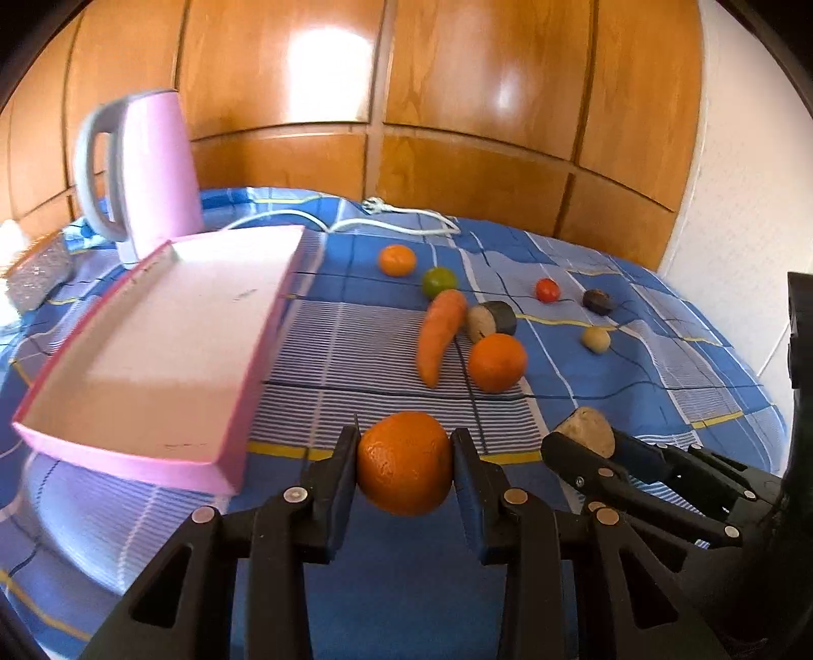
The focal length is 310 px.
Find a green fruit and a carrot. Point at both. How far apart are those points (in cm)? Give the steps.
Green fruit: pixel (438, 282), depth ~ 27.6 cm
Carrot: pixel (441, 335), depth ~ 21.3 cm
Offset in the image plane ~ 5.2 cm
Depth offset = 27.6 - 21.3 = 6.3 cm
Total distance = sqrt(offset in the image plane**2 + depth offset**2) = sqrt(5.2**2 + 6.3**2) = 8.2 cm
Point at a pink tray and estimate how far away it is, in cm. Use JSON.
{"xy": [168, 345], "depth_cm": 18.8}
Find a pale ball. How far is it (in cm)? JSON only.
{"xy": [596, 339], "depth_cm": 24.9}
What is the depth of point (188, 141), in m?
0.271
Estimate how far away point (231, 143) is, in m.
0.398
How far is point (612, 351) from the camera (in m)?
0.262
